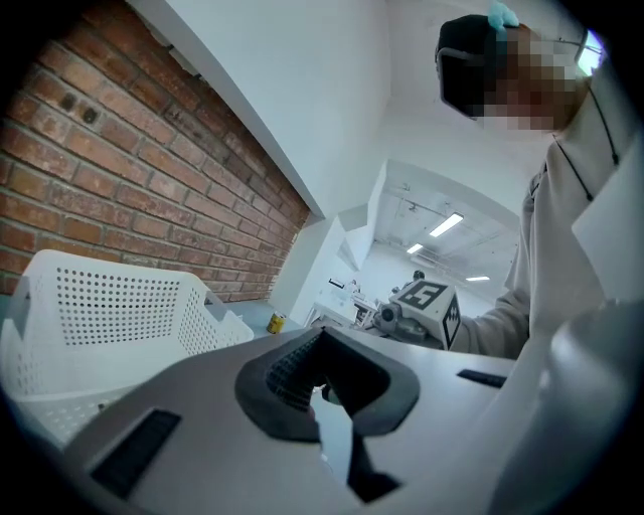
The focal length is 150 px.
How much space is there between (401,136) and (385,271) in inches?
222.53

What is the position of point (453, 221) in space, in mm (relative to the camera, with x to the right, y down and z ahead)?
(2598, -645, 2460)

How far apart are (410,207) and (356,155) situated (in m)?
2.791

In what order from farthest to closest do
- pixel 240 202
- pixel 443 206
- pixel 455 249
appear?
pixel 455 249 > pixel 443 206 > pixel 240 202

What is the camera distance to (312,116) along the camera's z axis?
1.555 ft

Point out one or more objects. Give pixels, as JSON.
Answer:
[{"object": "basket", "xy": [102, 313]}]

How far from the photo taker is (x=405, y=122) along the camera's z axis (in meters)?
1.121

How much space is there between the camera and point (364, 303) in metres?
3.201

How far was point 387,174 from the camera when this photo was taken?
1293mm

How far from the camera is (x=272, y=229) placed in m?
0.793

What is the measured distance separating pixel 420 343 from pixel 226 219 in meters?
0.654

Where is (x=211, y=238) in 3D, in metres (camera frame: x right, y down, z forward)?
(-0.414, -0.056, 0.491)

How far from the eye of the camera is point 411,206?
124.03 inches

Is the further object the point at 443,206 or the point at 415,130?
the point at 443,206

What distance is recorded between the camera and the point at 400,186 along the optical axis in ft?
8.847

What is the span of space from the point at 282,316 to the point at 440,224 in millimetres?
3646

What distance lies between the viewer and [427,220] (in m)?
3.410

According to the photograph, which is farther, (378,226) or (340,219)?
(378,226)
